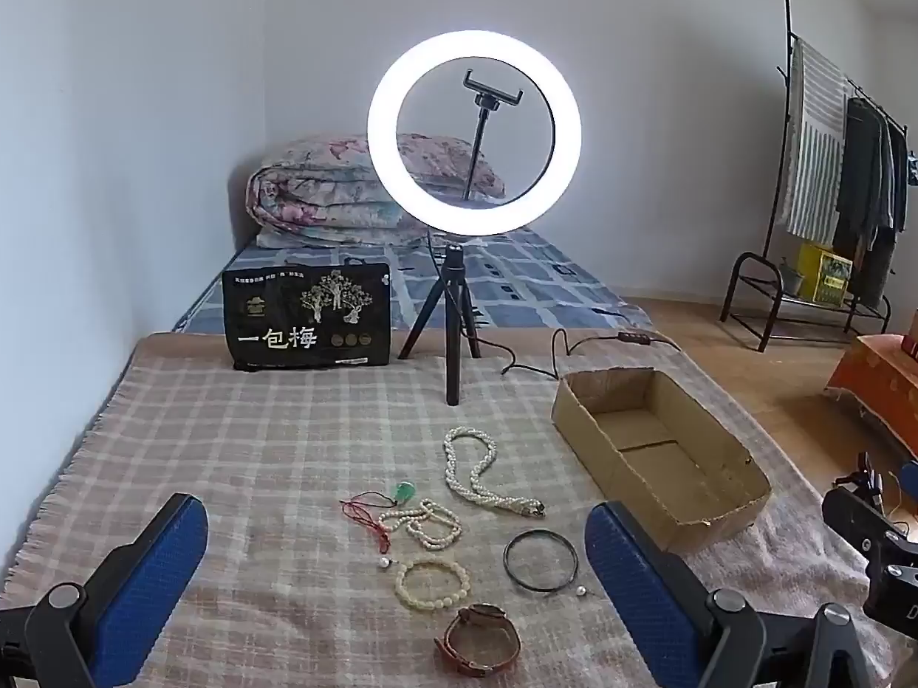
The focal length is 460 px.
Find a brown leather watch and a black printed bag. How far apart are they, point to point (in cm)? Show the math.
Brown leather watch: pixel (480, 642), depth ≈ 29.8 cm
Black printed bag: pixel (310, 326), depth ≈ 61.9 cm
Difference in the image plane ≈ 32.3 cm
Depth difference = 61.9 − 29.8 = 32.1 cm
Straight-line distance = √(difference in the image plane² + depth difference²) = √(32.3² + 32.1²) = 45.5 cm
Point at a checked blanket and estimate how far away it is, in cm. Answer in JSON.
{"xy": [281, 438], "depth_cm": 50.5}
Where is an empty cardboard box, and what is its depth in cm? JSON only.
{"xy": [656, 452], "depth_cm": 48.2}
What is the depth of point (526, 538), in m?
0.388
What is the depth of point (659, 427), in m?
0.522
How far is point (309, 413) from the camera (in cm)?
54.9
